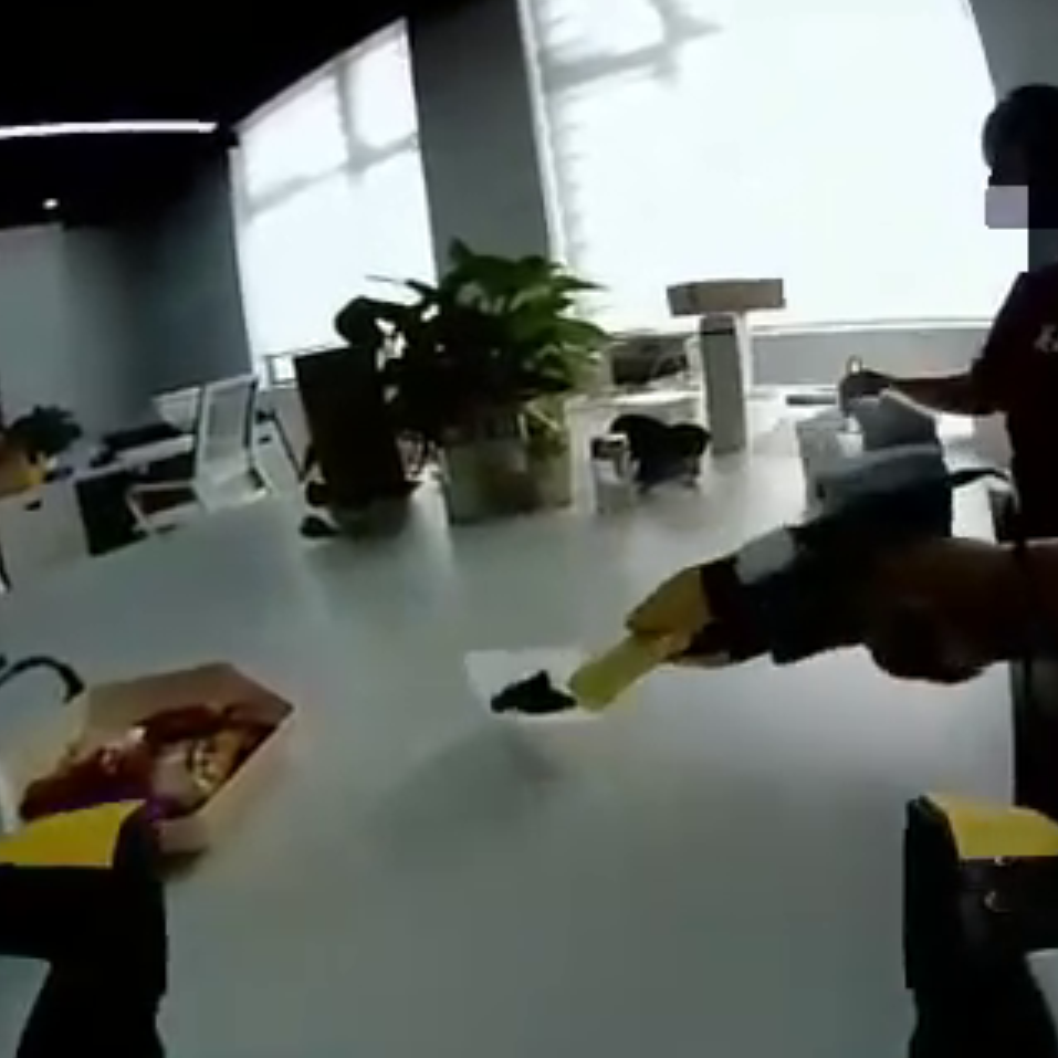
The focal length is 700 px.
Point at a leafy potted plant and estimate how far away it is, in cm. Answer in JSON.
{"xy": [485, 353], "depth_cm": 87.8}
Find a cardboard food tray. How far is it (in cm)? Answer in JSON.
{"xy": [94, 718], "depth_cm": 40.0}
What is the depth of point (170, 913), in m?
0.25
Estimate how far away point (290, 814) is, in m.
0.33
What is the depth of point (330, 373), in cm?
106.5
